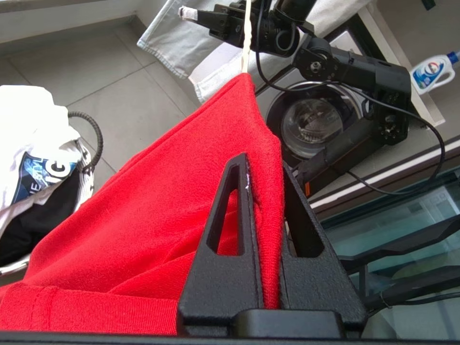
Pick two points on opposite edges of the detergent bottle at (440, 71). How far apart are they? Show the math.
Physical span ≈ 14.9 cm
Endpoints: (433, 56), (446, 83)
Span in pixels = √((446 - 433)² + (83 - 56)²) = 30 px
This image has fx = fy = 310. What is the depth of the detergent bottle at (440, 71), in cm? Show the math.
Distance = focal length · physical span / span in pixels = 310 · 14.9 / 30 = 154.0 cm
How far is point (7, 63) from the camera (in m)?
1.031
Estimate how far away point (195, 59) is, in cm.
96.7
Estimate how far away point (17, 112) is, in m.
0.625
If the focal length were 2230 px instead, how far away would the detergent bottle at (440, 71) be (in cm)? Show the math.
Distance = focal length · physical span / span in pixels = 2230 · 14.9 / 30 = 1107.6 cm
